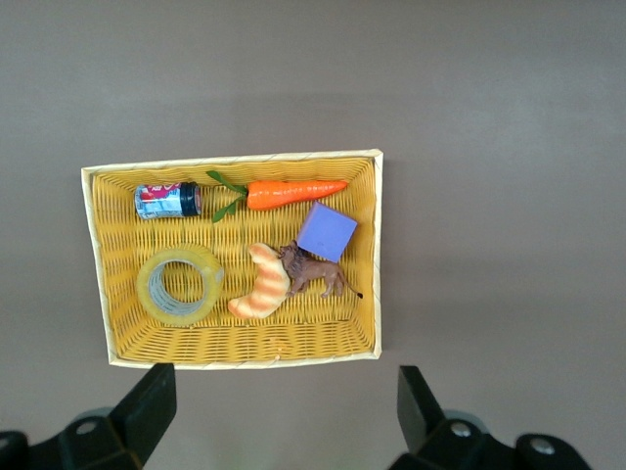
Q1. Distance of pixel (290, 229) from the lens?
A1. 565 mm

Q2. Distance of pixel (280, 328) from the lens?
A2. 580 mm

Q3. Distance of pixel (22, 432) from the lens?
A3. 602 mm

